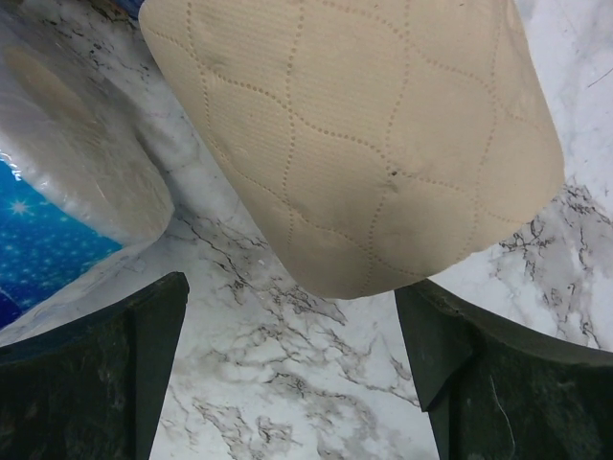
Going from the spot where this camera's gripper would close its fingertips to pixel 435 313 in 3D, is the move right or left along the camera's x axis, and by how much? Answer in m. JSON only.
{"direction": "right", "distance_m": 0.043}

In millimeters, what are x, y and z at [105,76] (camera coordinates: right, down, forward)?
(-94, -72, 173)

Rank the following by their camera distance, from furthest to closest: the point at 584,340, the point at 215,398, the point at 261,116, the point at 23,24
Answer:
the point at 584,340 → the point at 215,398 → the point at 23,24 → the point at 261,116

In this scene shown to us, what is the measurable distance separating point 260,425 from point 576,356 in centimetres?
20.8

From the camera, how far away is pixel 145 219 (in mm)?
126

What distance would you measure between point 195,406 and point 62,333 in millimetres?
159

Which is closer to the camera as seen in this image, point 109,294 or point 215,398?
point 109,294

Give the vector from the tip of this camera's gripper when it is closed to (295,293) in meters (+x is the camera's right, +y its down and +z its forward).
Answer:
(0.000, 0.017, 0.065)

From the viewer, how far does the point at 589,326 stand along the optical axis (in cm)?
25.2

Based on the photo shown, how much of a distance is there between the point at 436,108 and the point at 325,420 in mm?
209

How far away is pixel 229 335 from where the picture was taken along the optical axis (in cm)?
21.5

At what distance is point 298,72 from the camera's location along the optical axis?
0.312ft

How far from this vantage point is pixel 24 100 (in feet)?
0.317

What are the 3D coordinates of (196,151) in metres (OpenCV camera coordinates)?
(-0.056, -0.040, 0.188)

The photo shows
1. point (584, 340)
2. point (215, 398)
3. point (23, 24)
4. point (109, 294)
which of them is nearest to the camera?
point (23, 24)

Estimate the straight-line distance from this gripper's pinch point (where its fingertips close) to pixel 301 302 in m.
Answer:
0.071

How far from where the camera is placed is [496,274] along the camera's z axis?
0.758 feet

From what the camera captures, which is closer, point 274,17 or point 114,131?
point 274,17

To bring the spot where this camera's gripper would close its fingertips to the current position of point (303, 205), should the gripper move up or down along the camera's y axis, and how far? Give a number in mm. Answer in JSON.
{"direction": "up", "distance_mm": 26}

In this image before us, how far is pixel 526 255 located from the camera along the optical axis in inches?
9.09

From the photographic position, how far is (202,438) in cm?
22.9

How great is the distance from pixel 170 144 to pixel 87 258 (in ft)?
0.302

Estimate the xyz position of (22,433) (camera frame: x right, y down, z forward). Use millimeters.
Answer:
(-47, 33, 61)

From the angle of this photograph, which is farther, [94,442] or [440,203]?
[440,203]

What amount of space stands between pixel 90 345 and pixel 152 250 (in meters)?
0.122

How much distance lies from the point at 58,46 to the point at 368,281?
6.17 inches

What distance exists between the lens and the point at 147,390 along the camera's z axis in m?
0.108
